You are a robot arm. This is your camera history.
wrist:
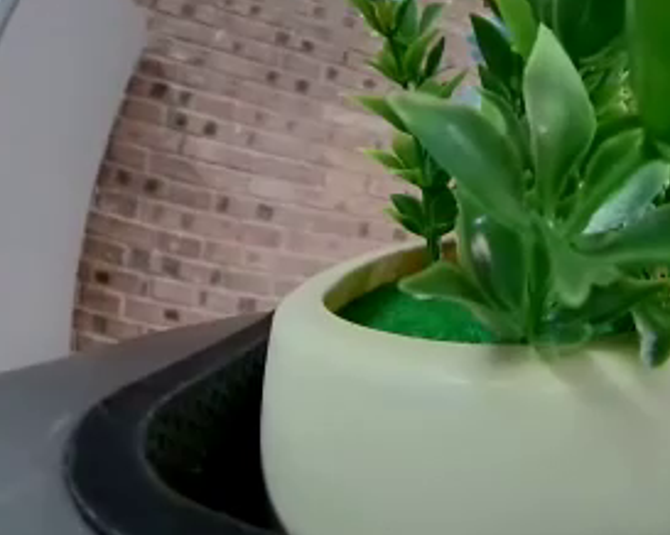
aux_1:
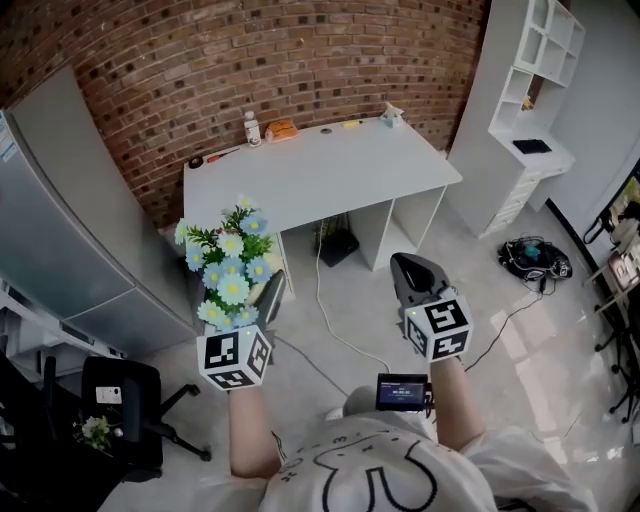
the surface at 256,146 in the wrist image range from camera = 38.9 in
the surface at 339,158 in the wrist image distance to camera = 40.0 in
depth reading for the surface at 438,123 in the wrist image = 2.4 in
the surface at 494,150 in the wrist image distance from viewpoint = 2.3 in
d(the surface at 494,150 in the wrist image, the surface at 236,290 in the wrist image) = 39.6 in
